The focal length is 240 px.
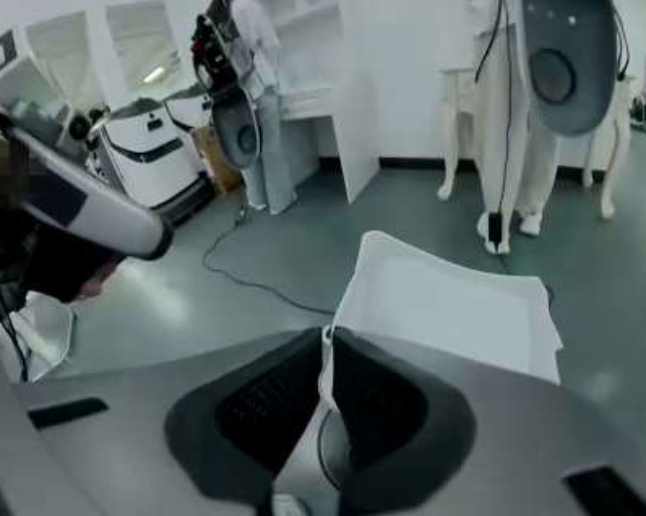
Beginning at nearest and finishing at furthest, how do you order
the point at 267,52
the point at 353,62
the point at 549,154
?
the point at 549,154 → the point at 267,52 → the point at 353,62

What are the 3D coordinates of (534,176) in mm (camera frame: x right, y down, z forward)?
(907, -310, 805)

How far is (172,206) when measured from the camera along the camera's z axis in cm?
173.7

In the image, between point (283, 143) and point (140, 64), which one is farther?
point (140, 64)

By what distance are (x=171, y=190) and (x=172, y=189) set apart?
19 mm

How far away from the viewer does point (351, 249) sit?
1206 mm

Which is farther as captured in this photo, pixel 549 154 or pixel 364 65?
pixel 364 65

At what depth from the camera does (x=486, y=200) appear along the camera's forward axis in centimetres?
84.0

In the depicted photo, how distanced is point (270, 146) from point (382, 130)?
85.0cm

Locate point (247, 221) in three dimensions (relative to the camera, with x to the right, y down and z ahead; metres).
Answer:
(-0.522, -0.242, 1.642)

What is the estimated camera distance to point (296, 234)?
1.397 meters

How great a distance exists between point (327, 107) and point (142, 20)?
3.216 meters

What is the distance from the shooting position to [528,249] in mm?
910

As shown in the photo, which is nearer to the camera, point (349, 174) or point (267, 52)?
point (267, 52)

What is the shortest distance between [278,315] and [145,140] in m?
1.650

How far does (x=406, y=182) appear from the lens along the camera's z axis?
1.578 meters

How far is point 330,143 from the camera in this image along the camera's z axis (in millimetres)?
1913

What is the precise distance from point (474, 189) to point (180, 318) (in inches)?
70.13

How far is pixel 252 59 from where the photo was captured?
0.981 m

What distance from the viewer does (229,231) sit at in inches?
62.76

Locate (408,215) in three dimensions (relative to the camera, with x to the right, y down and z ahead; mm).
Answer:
(477, -230, 1308)

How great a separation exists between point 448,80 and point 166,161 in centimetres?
200.9

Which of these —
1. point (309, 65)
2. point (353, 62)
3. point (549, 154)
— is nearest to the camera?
point (549, 154)
